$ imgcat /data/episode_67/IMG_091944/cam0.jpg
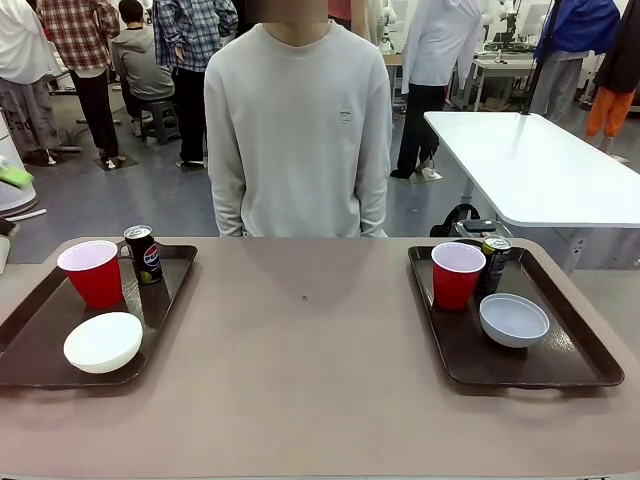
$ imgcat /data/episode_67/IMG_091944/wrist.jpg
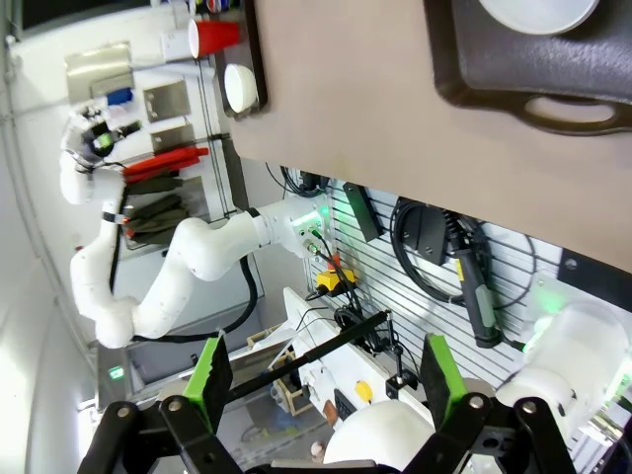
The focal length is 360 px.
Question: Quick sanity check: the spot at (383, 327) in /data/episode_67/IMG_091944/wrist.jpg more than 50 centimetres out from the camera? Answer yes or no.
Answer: yes

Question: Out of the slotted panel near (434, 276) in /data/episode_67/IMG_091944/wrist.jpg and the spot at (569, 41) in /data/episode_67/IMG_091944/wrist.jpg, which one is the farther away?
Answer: the slotted panel near (434, 276) in /data/episode_67/IMG_091944/wrist.jpg

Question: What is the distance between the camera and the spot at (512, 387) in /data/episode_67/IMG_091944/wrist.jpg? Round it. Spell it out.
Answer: thirty-three centimetres

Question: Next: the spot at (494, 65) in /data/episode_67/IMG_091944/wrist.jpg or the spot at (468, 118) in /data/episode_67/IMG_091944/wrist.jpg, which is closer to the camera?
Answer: the spot at (494, 65) in /data/episode_67/IMG_091944/wrist.jpg

